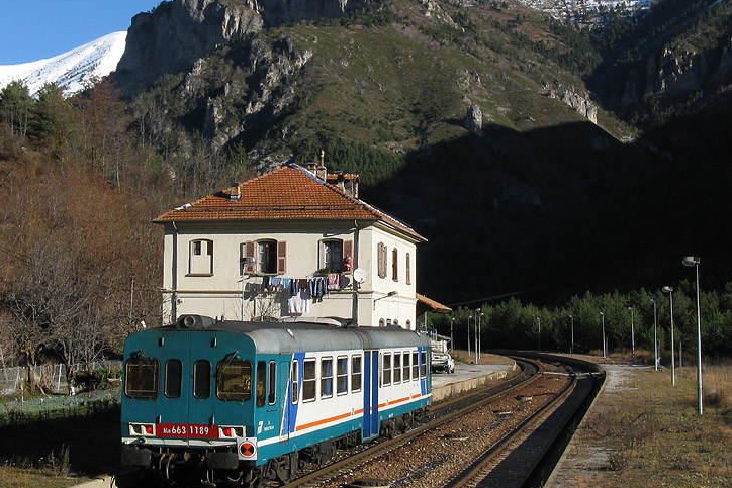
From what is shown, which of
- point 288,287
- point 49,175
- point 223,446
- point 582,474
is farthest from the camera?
point 49,175

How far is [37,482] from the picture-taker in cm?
1379

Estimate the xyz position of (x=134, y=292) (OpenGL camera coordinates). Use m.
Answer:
(-12.87, -2.69, -49.58)

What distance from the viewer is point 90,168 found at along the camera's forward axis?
79.4 metres

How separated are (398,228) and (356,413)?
22.0 m

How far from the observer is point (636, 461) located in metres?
17.6

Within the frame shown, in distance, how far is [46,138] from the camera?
79.1 metres

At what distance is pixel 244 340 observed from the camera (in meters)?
13.9

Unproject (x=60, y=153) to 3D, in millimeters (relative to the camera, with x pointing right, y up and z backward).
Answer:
(-26835, 8011, -77746)

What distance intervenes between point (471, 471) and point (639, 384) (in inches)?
1050

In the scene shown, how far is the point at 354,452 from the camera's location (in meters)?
19.9

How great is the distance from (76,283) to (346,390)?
1188 inches

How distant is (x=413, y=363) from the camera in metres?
24.2

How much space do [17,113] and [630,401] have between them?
6481 centimetres

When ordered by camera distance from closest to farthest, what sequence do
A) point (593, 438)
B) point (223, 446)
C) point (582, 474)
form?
point (223, 446) → point (582, 474) → point (593, 438)

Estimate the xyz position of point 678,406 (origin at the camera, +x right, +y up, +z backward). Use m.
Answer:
(10.66, -5.54, -29.80)

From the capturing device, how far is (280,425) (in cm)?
1447

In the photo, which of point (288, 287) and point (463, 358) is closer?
point (288, 287)

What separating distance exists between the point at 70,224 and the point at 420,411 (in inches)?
1530

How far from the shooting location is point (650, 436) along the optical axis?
70.4 ft

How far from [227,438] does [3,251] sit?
3742 centimetres

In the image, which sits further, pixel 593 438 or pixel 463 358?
pixel 463 358

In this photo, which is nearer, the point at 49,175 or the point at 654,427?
the point at 654,427
